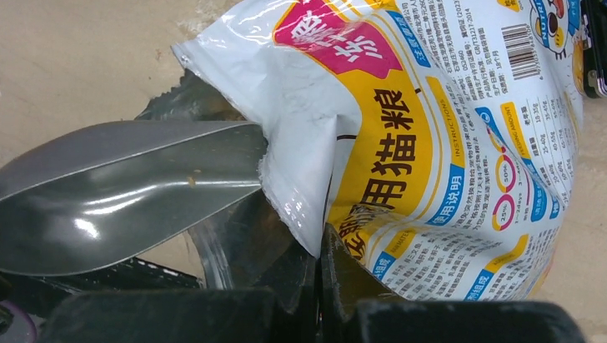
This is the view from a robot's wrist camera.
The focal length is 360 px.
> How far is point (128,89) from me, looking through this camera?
41.0cm
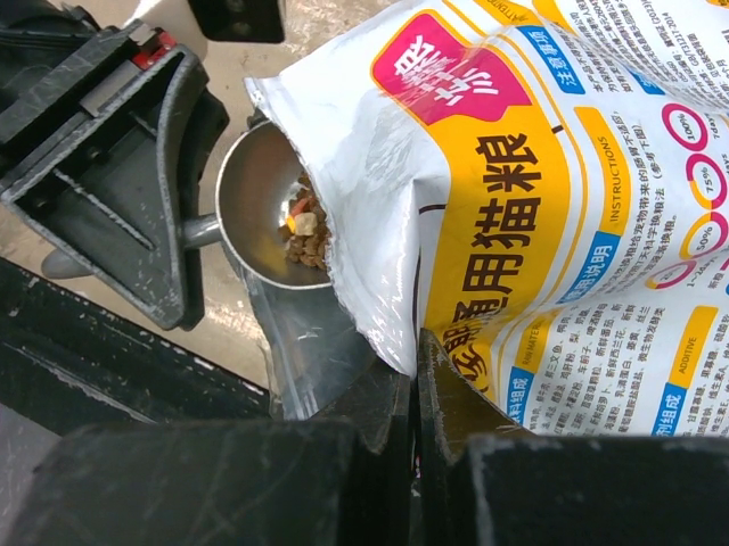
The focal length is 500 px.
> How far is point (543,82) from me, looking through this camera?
14.8cm
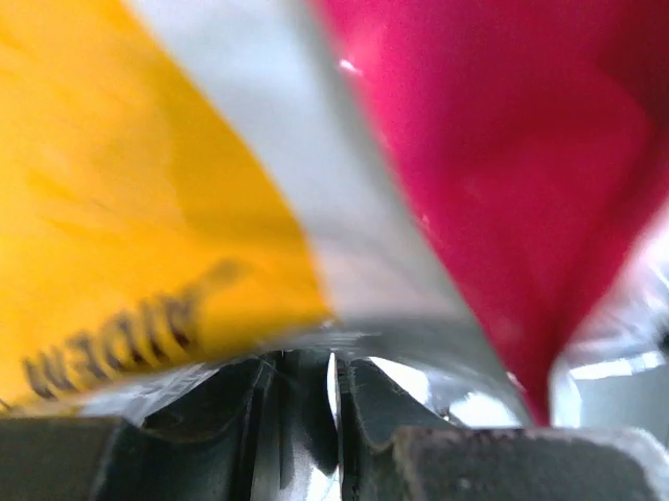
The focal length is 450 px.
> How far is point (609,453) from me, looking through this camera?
3.1cm
